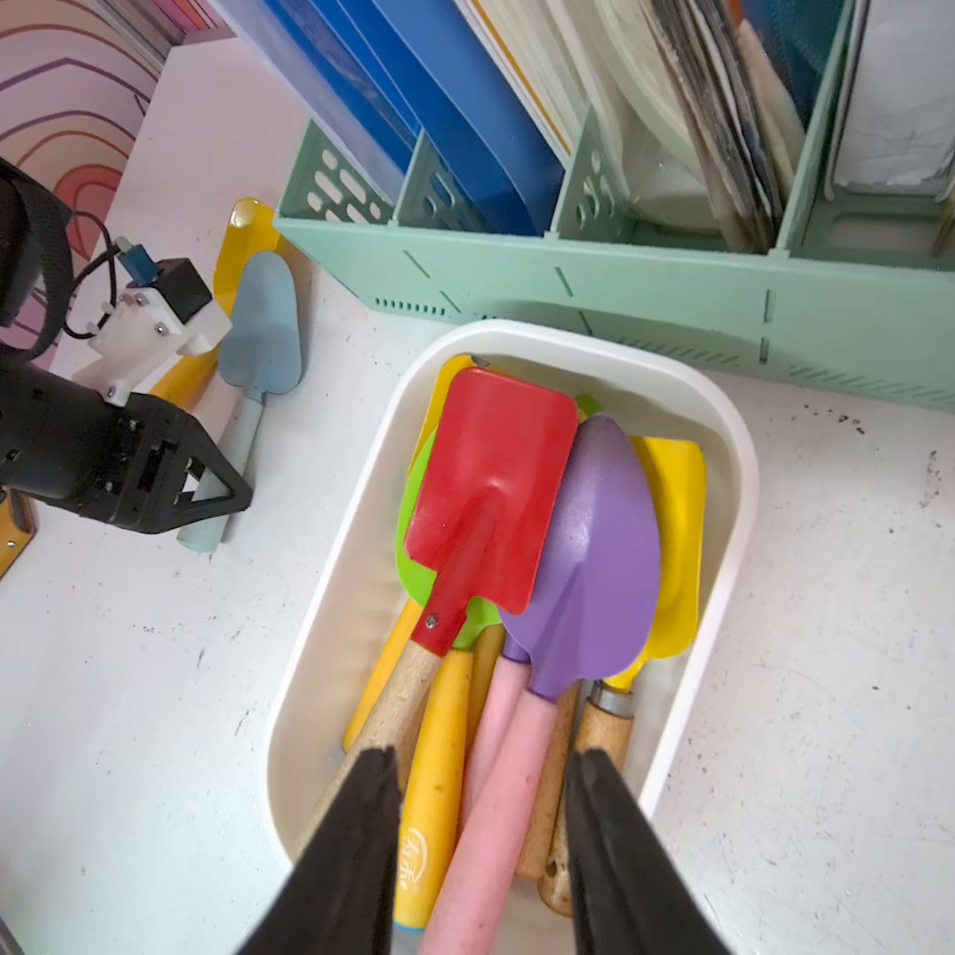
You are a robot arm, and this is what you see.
**Sweeping a vertical line from the image's left edge toward its right, would it reach the pale blue shovel at column 260, row 346 before the red shovel at column 504, row 439?**
yes

**Suppose the picture is mirrored left-to-right. Is the pale blue shovel at column 260, row 346 then to the right or left of the red shovel at column 504, row 439?**
right

**Rebuilding this photo as paper cutout layers, should the red shovel at column 504, row 439 be placed behind the pale blue shovel at column 260, row 346?**
no

